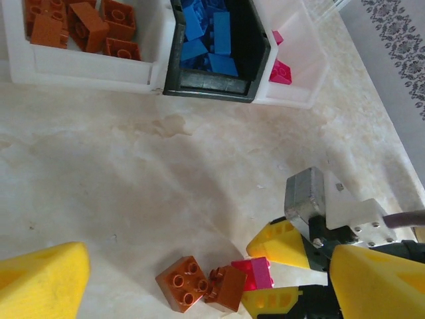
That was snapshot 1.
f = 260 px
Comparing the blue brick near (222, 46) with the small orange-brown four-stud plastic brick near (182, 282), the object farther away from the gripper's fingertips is the blue brick.
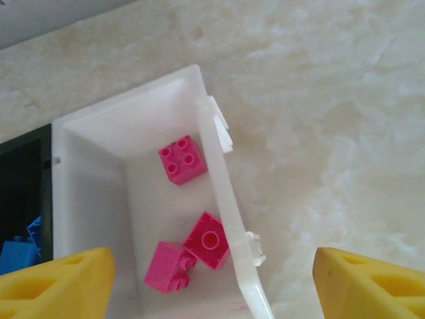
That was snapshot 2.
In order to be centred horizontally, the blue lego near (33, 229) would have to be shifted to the right.
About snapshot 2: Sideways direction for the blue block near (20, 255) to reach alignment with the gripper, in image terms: right.
